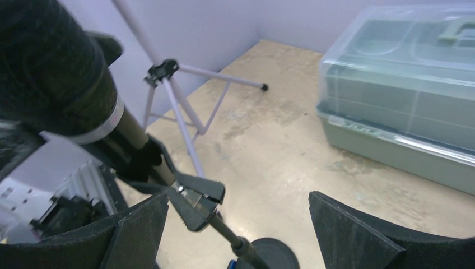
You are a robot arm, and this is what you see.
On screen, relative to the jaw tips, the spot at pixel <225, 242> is lower.
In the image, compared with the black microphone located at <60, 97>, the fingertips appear lower.
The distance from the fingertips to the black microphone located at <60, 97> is 10.3 cm.
